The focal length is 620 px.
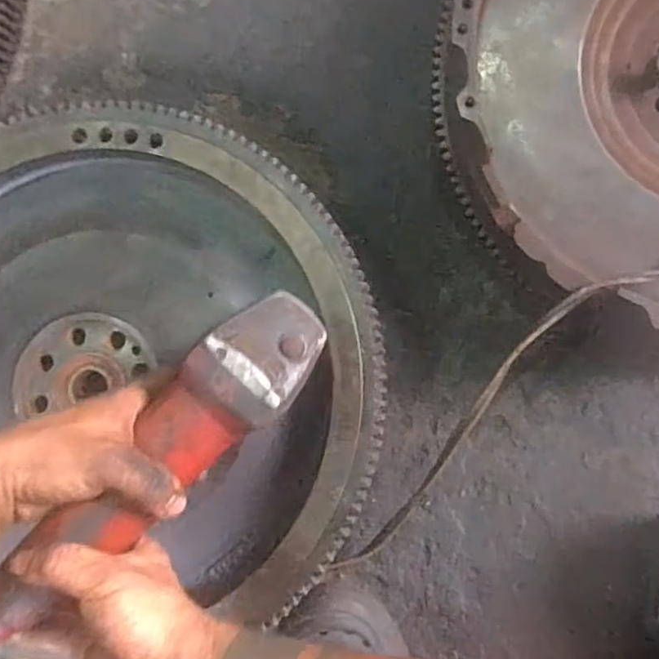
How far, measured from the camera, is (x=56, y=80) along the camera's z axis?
2.208 ft

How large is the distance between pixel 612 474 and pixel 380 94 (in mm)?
431

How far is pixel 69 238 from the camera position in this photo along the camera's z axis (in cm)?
56.7

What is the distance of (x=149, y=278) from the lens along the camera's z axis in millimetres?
550

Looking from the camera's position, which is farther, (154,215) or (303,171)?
(303,171)

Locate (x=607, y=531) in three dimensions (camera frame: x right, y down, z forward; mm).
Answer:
(260, 185, 541)

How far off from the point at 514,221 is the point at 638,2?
226mm

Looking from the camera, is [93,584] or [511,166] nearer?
[93,584]

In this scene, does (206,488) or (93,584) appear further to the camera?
(206,488)

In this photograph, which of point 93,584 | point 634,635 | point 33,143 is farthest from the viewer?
point 33,143

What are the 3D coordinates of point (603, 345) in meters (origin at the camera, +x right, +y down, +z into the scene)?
(0.260, 0.014, 0.549)

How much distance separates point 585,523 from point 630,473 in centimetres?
6.2

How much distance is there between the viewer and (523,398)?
570 millimetres

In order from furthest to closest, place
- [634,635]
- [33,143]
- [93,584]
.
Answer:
[33,143], [634,635], [93,584]

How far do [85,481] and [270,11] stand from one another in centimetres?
49.4

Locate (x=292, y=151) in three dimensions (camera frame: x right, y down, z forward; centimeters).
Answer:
(-3.0, -17.8, 62.3)

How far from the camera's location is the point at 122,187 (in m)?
0.560

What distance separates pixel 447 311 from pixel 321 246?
151mm

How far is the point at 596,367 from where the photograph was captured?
55.3 centimetres

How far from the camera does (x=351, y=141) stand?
2.014 feet

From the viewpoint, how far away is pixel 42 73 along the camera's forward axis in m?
0.677

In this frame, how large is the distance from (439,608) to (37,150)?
1.804 ft

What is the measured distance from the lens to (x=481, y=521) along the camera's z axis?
1.893 feet
